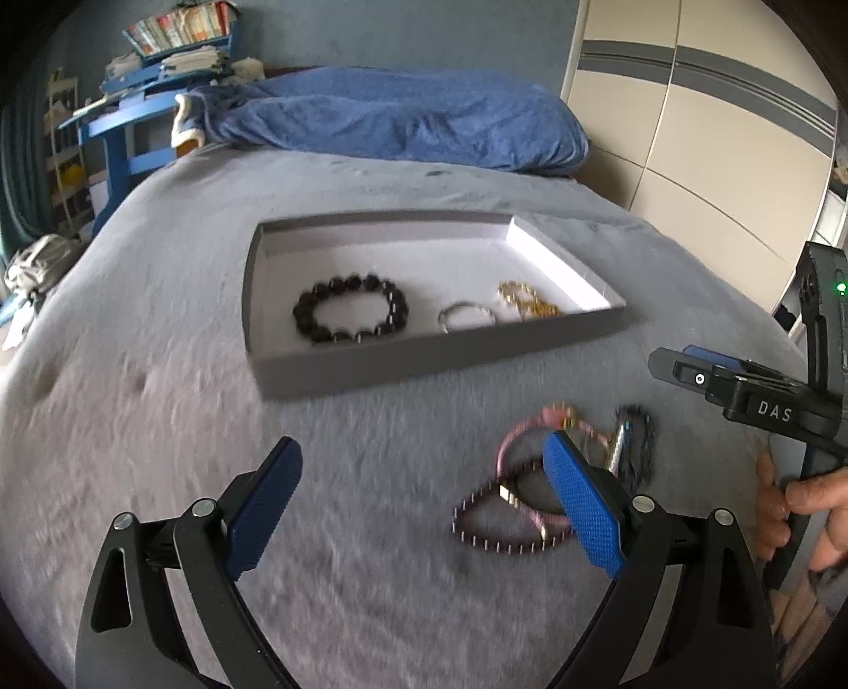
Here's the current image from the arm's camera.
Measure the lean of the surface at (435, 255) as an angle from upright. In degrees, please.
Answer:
approximately 88°
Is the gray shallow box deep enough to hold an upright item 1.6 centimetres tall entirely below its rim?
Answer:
yes
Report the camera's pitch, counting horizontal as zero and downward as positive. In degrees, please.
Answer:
approximately 41°
